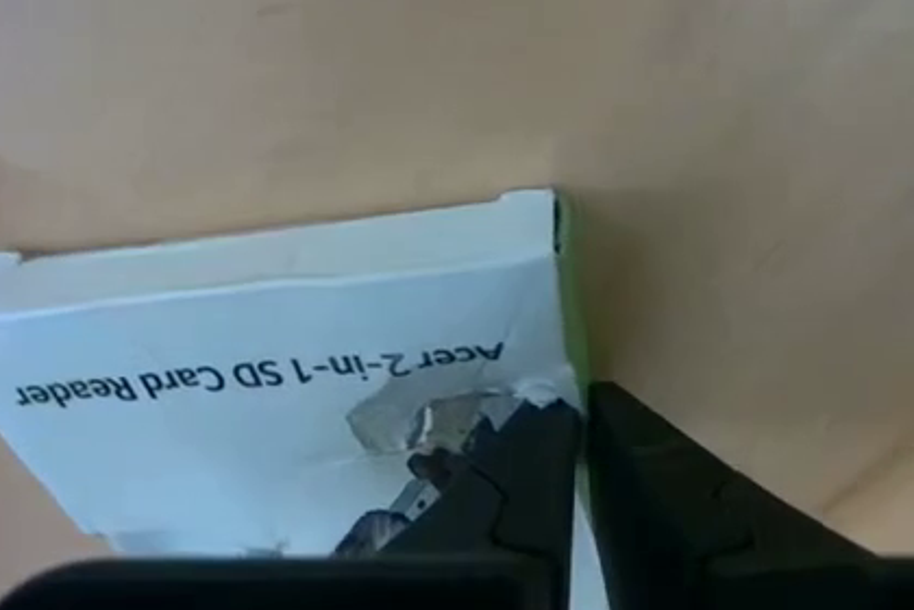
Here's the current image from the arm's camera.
Query: The distance from the gripper fingertips to the white packet at 283,395 is what? Use cm.
Result: 4.4 cm
